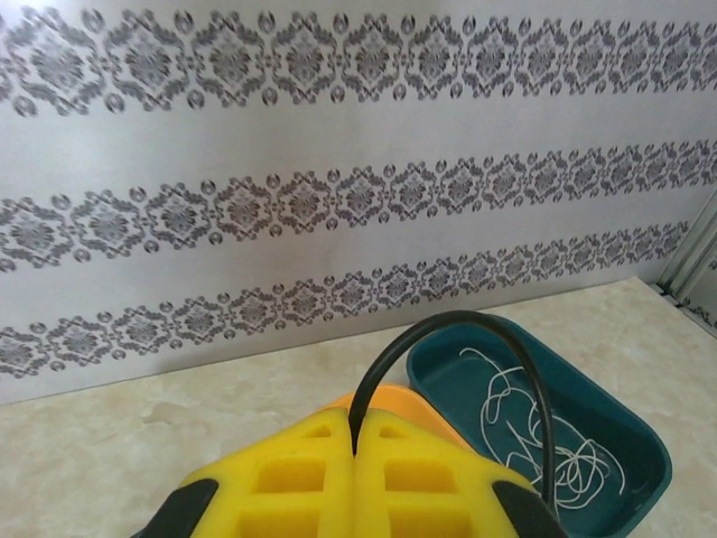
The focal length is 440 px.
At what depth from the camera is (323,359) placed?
0.548m

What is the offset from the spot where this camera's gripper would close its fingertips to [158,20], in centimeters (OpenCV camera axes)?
(-13.9, -21.5, 22.0)

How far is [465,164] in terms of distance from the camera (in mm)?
478

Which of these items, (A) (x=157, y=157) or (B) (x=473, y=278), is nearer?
(A) (x=157, y=157)

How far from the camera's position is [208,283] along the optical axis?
1.519 feet

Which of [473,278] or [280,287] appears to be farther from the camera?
[473,278]

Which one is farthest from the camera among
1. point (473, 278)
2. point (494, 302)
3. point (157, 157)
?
point (494, 302)

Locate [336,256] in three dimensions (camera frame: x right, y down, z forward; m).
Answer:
(-0.016, -0.019, 0.498)

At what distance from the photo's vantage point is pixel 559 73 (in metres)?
0.446

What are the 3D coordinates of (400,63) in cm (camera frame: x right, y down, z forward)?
(4.4, -18.5, 38.9)

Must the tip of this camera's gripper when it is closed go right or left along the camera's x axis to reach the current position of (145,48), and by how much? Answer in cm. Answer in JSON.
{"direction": "left", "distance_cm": 15.2}

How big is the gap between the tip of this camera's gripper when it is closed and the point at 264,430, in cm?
40.6

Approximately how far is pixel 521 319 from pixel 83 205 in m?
0.551

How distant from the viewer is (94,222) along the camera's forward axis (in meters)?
0.385

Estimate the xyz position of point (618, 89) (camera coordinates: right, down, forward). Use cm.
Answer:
(29.6, -20.3, 48.2)

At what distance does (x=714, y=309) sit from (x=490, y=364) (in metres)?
0.441

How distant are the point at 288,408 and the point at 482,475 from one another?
0.451m

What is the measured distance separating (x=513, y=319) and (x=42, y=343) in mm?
575

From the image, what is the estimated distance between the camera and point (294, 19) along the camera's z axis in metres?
0.341

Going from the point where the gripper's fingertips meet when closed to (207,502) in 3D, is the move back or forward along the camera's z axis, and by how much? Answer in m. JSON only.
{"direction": "back", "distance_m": 0.035}

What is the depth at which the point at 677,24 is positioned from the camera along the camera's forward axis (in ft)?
1.492

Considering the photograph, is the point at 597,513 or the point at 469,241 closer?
the point at 597,513

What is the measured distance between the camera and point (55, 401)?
47.6cm

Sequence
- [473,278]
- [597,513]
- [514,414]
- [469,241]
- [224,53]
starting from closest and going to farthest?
[224,53] < [597,513] < [514,414] < [469,241] < [473,278]

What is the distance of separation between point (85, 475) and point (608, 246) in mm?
719

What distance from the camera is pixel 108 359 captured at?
1.572 ft
